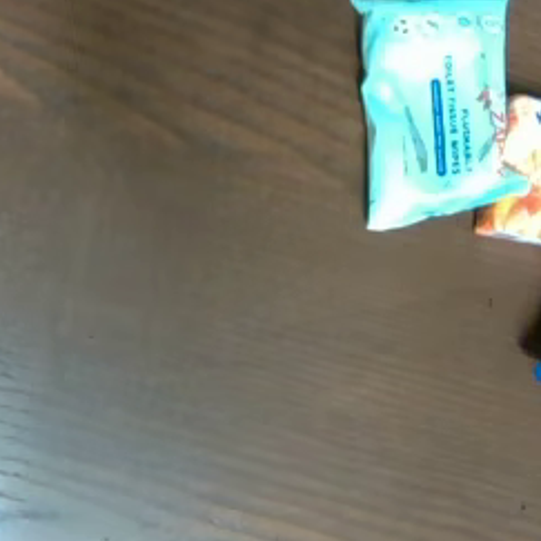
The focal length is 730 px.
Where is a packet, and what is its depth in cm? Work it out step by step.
Pixel: (433, 32)
Edges: (367, 106), (504, 97)
Size in pixels = √((504 - 367)² + (106 - 97)²) = 137 px
Physical size ≈ 7.2 cm
Depth = focal length × physical size / size in pixels = 730 × 7.2 / 137 = 38.4 cm
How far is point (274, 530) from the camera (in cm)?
35.8
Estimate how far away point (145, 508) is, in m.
0.345
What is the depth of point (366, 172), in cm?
38.5
